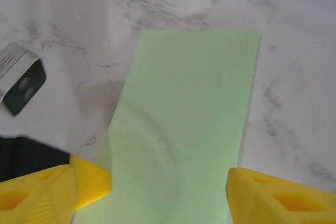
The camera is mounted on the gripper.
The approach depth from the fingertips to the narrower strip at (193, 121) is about 8.0 cm.
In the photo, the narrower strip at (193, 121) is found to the right of the gripper.
